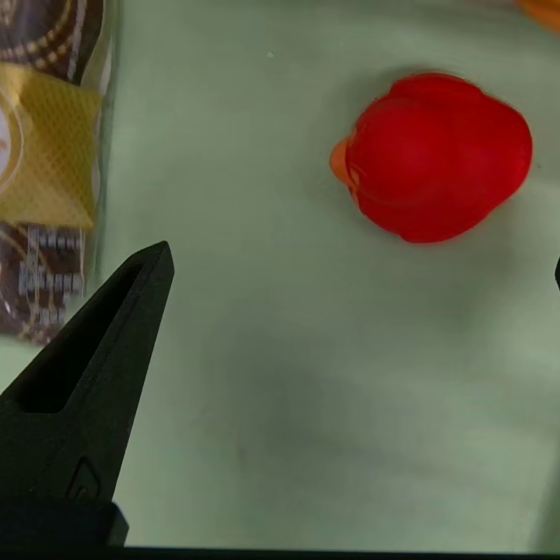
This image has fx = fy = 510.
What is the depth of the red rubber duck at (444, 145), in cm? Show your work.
True span ≈ 4.6 cm
Edge pixels: (364, 215), (498, 100)
Span in pixels = √((498 - 364)² + (215 - 100)²) = 177 px
Distance from the camera = focal length × true span / span in pixels = 510 × 4.6 / 177 = 13.3 cm
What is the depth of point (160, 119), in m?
0.16
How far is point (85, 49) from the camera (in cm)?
14.6
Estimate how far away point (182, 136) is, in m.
0.16
